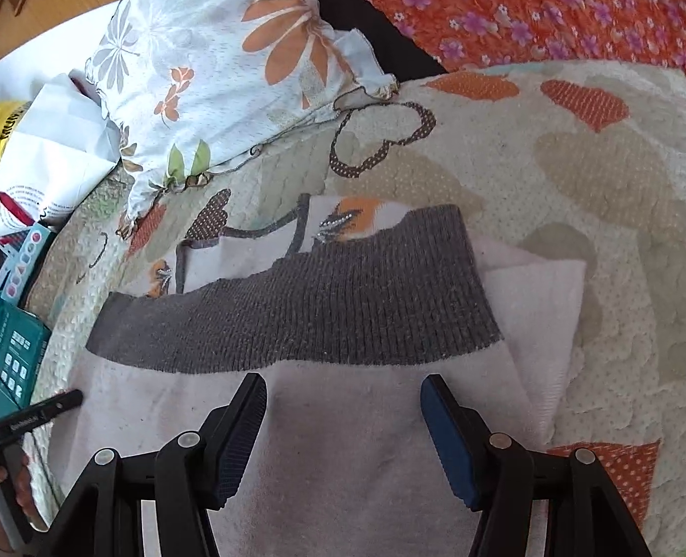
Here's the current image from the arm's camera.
Question: Work out how far the spot at pixel 382,299 is from the camera's viewpoint.
Answer: 142 millimetres

Question: The small pale pink garment seen at 348,454 and the white floral pillow seen at 228,68: which of them is farther from the lens?
Answer: the white floral pillow

Question: I need to know: is the spot at pixel 526,361 nearer the camera than the spot at pixel 137,154 is?
Answer: yes

Question: How far does the spot at pixel 402,512 lie from the point of view of this shot?
Answer: 87 millimetres

